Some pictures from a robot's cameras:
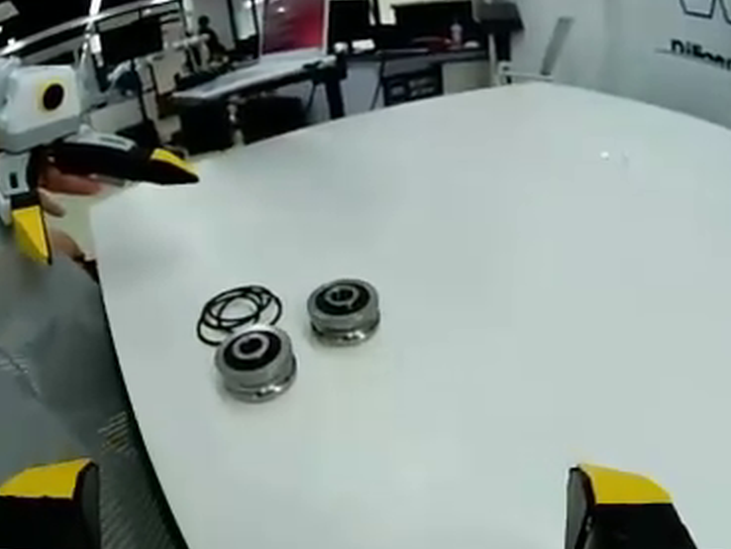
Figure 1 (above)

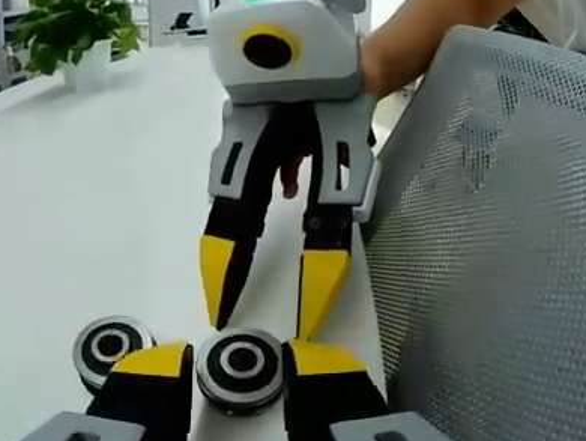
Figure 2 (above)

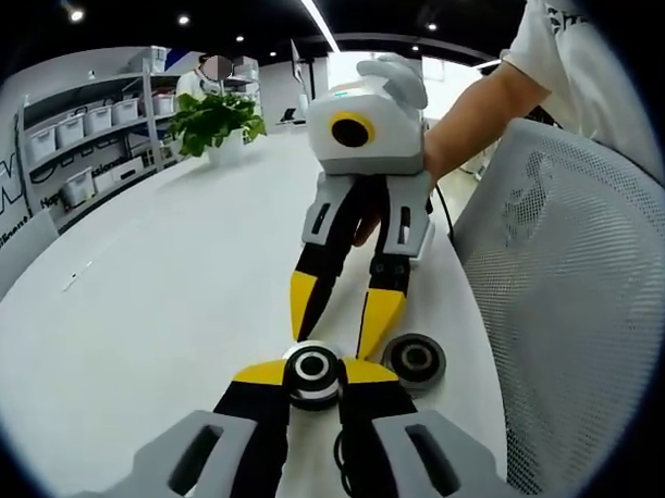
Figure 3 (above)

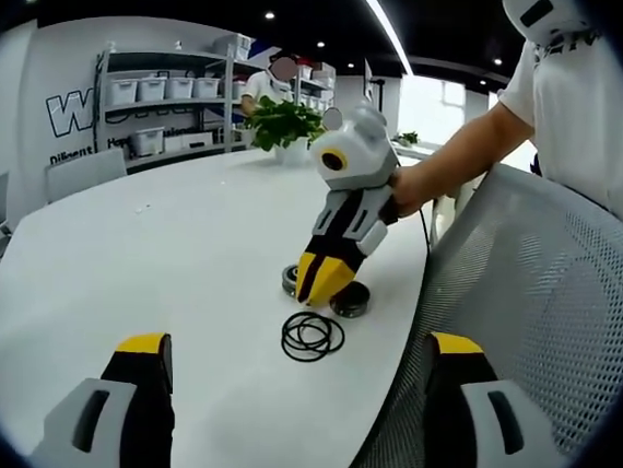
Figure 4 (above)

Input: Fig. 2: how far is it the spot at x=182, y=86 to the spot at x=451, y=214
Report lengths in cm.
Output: 63.9 centimetres
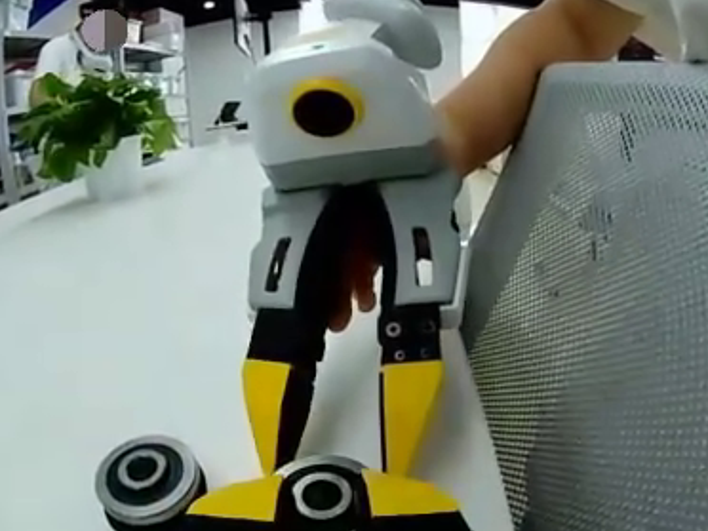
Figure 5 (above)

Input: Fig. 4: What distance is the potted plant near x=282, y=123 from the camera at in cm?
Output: 83.0 centimetres
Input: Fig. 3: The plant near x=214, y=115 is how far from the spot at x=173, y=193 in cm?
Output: 28.0 centimetres
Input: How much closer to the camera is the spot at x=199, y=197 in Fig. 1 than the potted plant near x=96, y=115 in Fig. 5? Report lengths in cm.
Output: 18.6 centimetres
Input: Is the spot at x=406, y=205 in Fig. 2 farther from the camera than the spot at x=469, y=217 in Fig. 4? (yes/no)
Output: no
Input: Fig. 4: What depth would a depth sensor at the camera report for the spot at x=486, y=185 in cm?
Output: 26.9 centimetres
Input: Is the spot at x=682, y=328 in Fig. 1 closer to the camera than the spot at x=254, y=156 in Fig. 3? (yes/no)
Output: yes
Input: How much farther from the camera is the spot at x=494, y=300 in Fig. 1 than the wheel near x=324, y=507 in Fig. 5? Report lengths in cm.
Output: 12.8 centimetres
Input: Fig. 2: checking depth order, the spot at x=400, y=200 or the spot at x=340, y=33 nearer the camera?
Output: the spot at x=340, y=33
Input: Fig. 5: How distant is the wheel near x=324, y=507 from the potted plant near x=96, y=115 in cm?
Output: 80.0 centimetres
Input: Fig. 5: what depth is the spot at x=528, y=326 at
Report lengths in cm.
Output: 20.9 centimetres
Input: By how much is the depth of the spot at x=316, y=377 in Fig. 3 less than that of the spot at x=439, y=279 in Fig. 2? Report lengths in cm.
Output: 7.1 centimetres
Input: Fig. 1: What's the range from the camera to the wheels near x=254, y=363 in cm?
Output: 19.6 centimetres
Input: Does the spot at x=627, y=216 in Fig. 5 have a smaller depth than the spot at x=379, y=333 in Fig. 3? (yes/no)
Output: no
